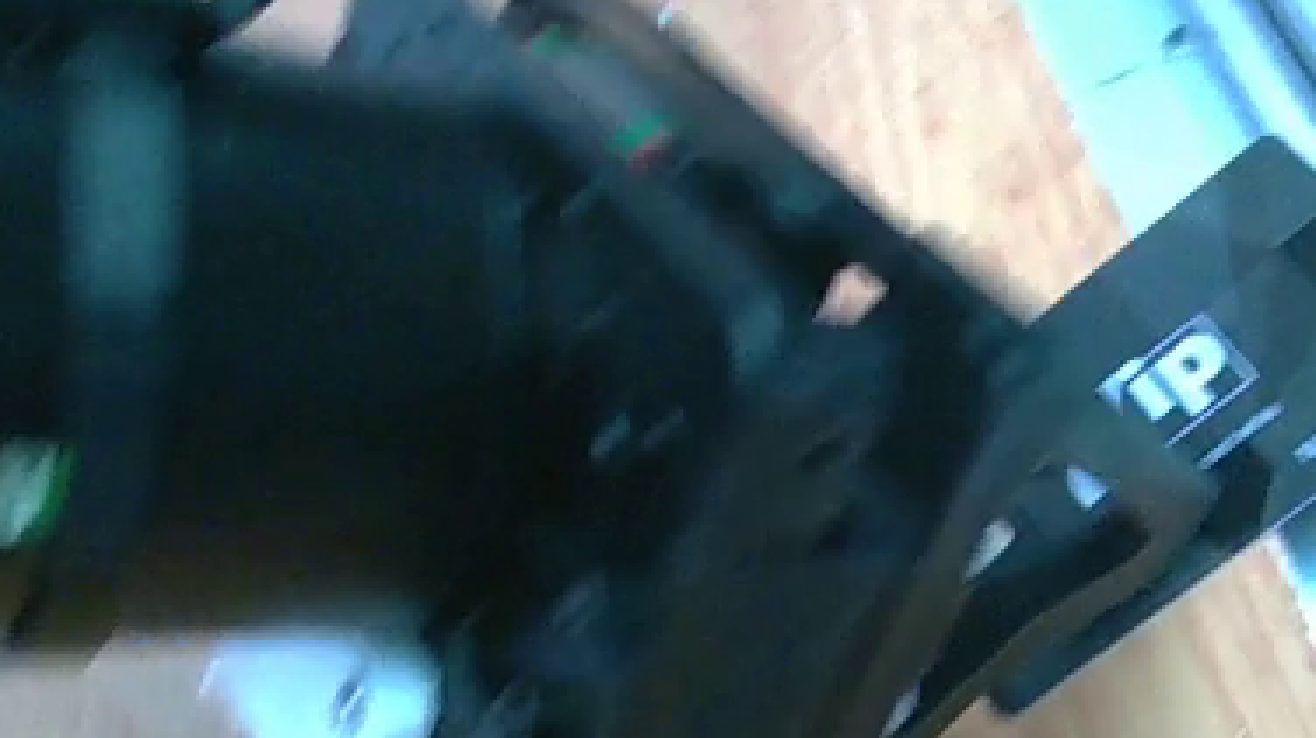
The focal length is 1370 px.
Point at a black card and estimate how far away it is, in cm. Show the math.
Location: (1265, 323)
Opposite edges: (1075, 290), (1262, 535)
Size in pixels = sqrt((1262 - 1075)^2 + (535 - 290)^2) = 308 px
Real size: about 4.5 cm
Depth = focal length * real size / size in pixels = 1370 * 4.5 / 308 = 20.0 cm
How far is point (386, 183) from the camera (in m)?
0.112
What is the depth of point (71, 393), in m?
0.096
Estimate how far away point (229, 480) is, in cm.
10.5
